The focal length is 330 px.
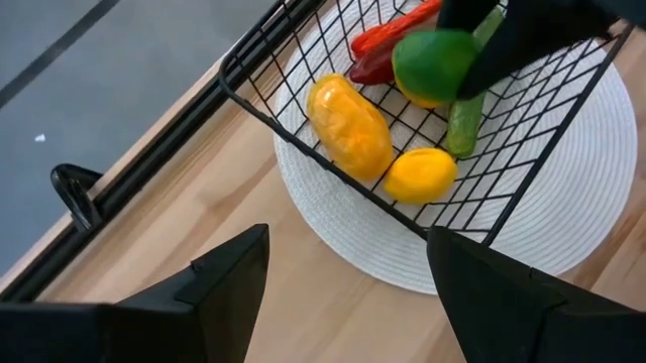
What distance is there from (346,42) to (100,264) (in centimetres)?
35.9

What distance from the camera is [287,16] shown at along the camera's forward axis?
36.1cm

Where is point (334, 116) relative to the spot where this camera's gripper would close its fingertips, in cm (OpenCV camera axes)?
(-0.2, -8.2, 19.3)

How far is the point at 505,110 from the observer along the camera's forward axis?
35.0 centimetres

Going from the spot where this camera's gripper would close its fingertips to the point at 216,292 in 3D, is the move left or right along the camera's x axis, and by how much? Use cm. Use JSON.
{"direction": "left", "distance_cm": 3.2}

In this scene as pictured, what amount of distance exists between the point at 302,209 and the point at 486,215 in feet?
0.61

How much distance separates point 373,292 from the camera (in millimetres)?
319

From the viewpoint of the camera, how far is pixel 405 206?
1.090 ft

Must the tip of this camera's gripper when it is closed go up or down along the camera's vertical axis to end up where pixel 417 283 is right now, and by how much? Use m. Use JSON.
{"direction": "down", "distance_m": 0.078}

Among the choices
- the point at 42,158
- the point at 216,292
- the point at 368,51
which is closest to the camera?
the point at 216,292

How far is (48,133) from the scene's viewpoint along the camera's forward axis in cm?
136.5

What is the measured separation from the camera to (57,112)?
1.39 m

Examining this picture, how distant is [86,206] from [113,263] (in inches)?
2.64

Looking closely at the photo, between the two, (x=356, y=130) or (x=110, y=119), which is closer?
(x=356, y=130)

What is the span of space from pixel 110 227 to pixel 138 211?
1.36 inches

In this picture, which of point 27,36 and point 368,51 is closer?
point 368,51

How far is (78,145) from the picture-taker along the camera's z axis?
134.3cm

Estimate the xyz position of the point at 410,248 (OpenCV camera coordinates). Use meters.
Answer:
(0.084, 0.064, 0.324)

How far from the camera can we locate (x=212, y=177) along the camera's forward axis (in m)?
0.35

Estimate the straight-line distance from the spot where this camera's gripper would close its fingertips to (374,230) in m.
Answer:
0.23

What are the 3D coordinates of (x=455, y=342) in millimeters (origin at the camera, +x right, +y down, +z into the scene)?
(122, 148, 304)

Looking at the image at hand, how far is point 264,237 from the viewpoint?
99 mm

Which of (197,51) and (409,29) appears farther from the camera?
(197,51)

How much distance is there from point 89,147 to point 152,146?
4.144ft

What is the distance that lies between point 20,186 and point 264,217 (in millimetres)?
1536

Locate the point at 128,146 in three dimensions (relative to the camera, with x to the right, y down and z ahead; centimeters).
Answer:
(-80.3, -15.3, 132.4)

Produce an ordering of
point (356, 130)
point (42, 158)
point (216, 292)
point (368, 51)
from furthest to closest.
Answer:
point (42, 158) → point (368, 51) → point (356, 130) → point (216, 292)
